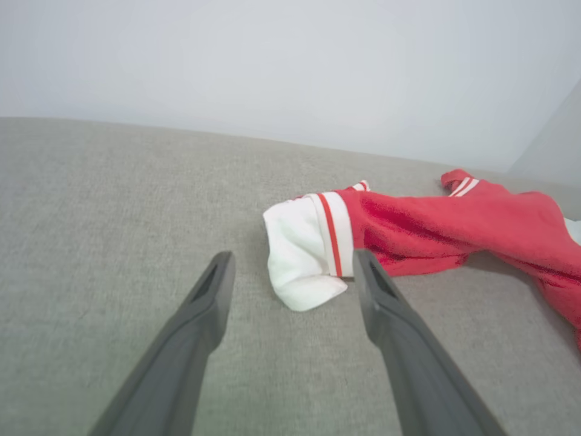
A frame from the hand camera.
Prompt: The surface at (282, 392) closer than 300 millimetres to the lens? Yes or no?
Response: Yes.

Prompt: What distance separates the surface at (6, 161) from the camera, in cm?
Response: 26.1 centimetres.

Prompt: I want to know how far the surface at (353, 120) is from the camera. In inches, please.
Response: 22.1 inches.

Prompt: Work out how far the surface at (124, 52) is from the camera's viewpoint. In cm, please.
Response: 43.7 centimetres.

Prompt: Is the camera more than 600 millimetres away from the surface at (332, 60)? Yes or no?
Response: No.

